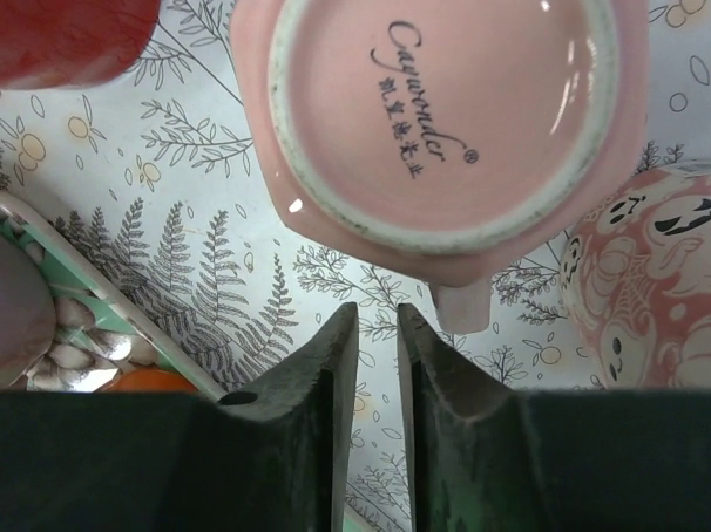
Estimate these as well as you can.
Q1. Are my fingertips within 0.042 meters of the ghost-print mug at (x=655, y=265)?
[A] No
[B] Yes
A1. A

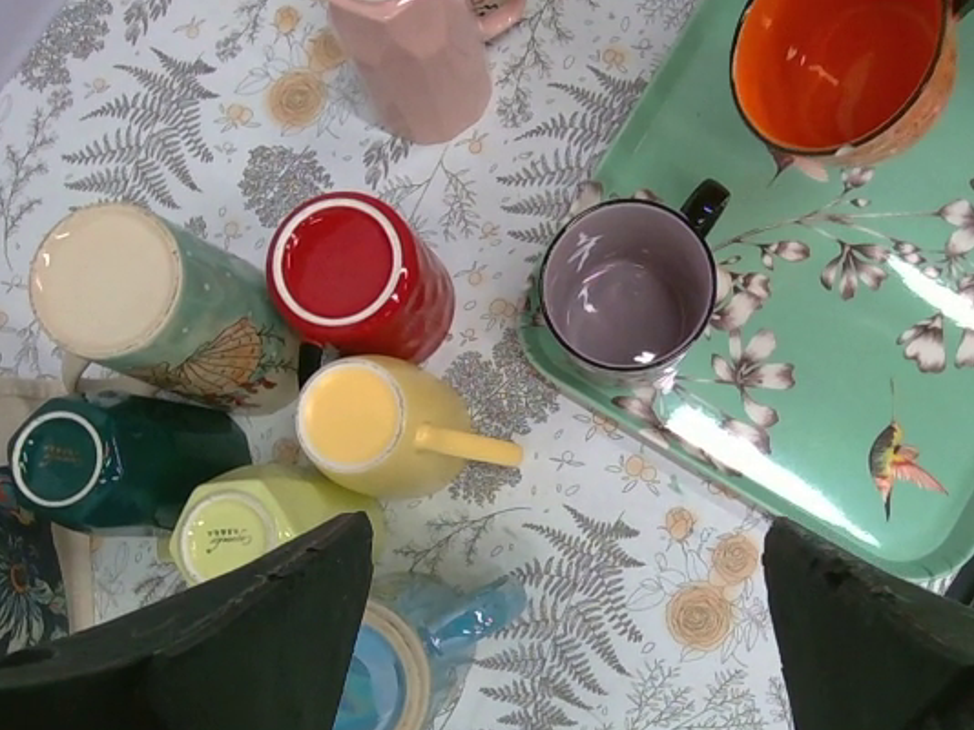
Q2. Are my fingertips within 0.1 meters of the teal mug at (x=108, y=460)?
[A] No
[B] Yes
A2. A

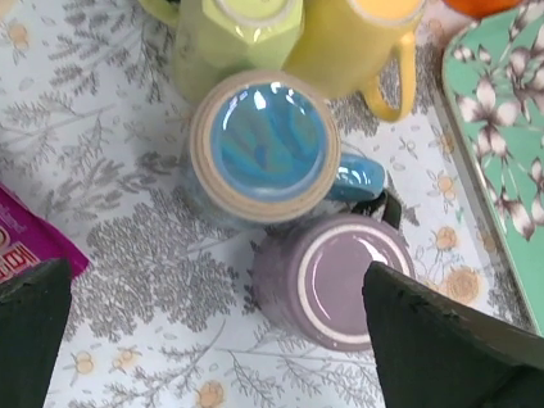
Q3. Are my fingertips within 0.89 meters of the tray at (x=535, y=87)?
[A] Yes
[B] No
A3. A

